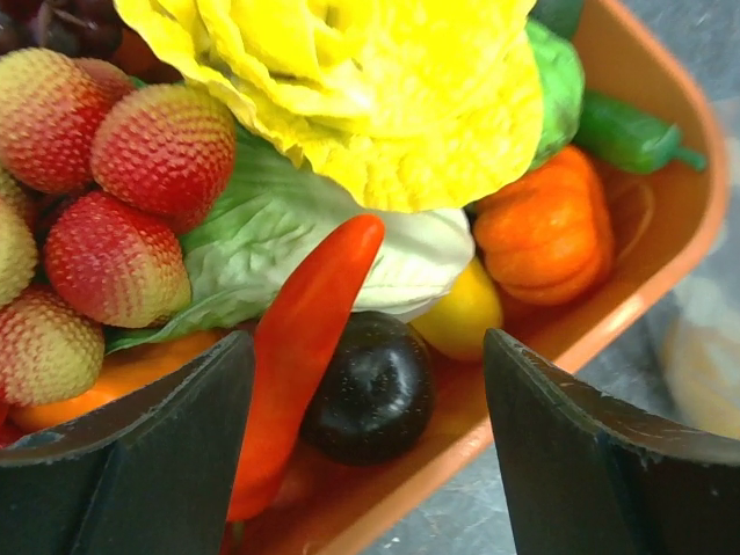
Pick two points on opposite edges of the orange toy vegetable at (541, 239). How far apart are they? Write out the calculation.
Physical size ≈ 6.8 cm
Edges: (489, 273), (605, 200)
Size in the image = √((605 − 489)² + (273 − 200)²) = 137 px
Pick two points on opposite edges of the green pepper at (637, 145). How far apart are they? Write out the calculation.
Physical size ≈ 2.8 cm
Edges: (626, 170), (651, 115)
Size in the image = √((651 − 626)² + (170 − 115)²) = 60 px
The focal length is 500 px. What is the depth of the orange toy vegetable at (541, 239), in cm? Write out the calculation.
Distance = focal length × physical size ÷ size in the image = 500 × 6.8 ÷ 137 = 24.8 cm
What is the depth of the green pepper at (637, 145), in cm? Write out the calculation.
Distance = focal length × physical size ÷ size in the image = 500 × 2.8 ÷ 60 = 23.3 cm
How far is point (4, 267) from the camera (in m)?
0.12
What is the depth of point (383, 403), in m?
0.19
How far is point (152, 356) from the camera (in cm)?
18.8
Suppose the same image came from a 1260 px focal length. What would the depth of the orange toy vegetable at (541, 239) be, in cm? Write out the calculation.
Distance = focal length × physical size ÷ size in the image = 1260 × 6.8 ÷ 137 = 62.5 cm
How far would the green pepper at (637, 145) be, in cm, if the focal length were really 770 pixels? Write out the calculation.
Distance = focal length × physical size ÷ size in the image = 770 × 2.8 ÷ 60 = 35.9 cm
